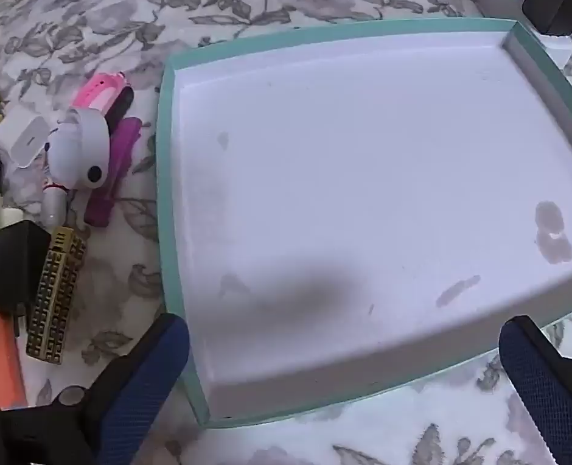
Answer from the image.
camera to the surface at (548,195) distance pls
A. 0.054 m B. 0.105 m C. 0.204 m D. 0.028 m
C.
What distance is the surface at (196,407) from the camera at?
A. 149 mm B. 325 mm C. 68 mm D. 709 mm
A.
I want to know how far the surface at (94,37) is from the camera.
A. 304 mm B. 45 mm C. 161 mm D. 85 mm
A.
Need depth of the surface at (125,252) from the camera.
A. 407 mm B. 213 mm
B.
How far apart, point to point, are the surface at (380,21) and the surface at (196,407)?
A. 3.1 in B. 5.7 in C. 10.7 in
C.
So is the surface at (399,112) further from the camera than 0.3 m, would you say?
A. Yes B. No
B.
